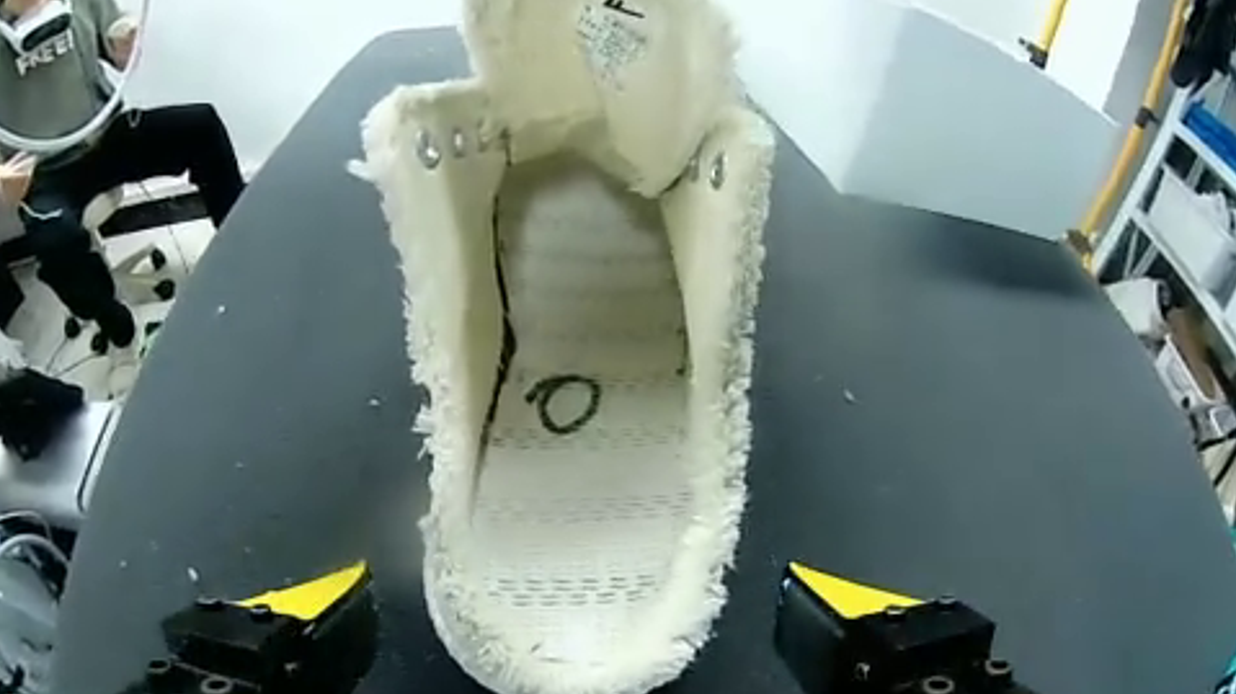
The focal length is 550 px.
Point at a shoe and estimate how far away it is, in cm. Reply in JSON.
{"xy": [587, 341], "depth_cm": 19.6}
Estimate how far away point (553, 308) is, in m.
0.205
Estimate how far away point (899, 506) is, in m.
0.172
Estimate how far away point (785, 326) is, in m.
0.226
